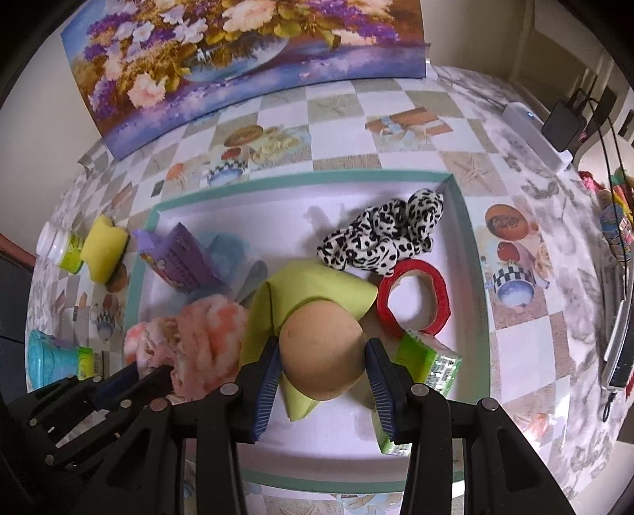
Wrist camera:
Does the camera see the point at [334, 380] at a greater distance than the point at [214, 329]?
a) No
b) Yes
a
Is the camera more than 6 cm away from the leopard-print scrunchie at [380, 237]?
a) No
b) Yes
b
What distance separates the folded green cloth at [312, 288] from the camera?
a) 7.1 cm
b) 25.1 cm
c) 13.3 cm
d) 3.8 cm
c
Of the green packet at [431, 361] and the point at [297, 108], which lies nearer to the camera?
a) the green packet at [431, 361]
b) the point at [297, 108]
a
Does the purple wipes packet at [178, 261] lie beyond 30 cm of the camera?
a) Yes
b) No
b
What's the distance from my viewpoint to the tan egg-shaped sponge at [321, 349]?
a) 3.9 cm
b) 11.0 cm
c) 6.6 cm
b
Which has the lower depth value, the point at [441, 153] or the red tape roll at [416, 297]?
a) the red tape roll at [416, 297]
b) the point at [441, 153]
a
Which object lies further away from the lens, the point at [445, 275] or the point at [356, 313]?
a) the point at [356, 313]
b) the point at [445, 275]
b
